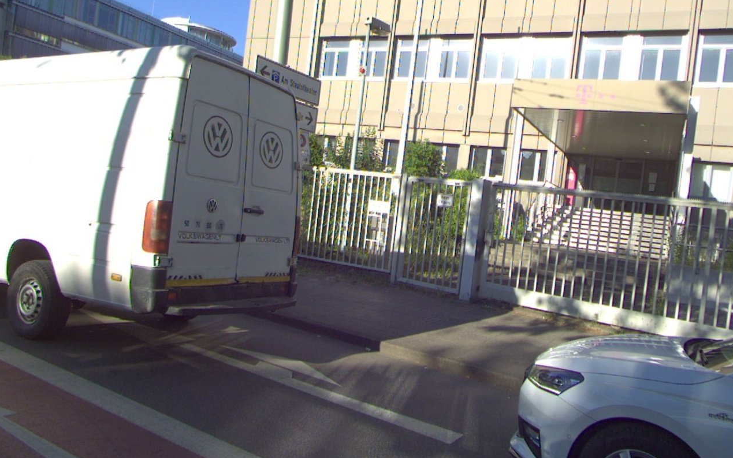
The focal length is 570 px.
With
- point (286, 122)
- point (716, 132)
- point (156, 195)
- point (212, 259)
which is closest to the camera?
point (156, 195)

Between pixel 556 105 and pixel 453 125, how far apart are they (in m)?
12.0

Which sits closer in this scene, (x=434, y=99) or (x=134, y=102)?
(x=134, y=102)

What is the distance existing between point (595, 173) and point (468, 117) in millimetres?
6481

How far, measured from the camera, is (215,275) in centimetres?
500

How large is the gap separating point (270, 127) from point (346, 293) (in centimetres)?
433

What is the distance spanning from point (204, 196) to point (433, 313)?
454 centimetres

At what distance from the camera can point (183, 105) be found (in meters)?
4.60

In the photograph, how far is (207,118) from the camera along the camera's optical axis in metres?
4.82

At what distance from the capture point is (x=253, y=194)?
5357 millimetres

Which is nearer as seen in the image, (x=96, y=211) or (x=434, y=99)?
(x=96, y=211)

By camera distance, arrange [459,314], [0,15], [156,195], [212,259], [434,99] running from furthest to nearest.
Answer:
[0,15] > [434,99] > [459,314] > [212,259] > [156,195]

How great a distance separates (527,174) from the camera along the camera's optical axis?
3059 cm

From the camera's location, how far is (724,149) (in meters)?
22.5

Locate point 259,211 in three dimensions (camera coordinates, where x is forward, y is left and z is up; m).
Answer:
(5.47, 1.02, 0.16)

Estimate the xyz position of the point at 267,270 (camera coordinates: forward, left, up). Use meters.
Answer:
(5.58, 0.96, -0.38)

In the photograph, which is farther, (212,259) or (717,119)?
(717,119)

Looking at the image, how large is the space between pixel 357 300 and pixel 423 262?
3904mm

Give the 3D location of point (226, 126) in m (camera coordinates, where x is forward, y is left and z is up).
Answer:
(5.01, 1.23, 0.87)

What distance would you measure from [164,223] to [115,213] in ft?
1.53

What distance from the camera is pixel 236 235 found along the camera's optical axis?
519 centimetres

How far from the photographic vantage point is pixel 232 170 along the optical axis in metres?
5.09

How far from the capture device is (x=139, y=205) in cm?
452
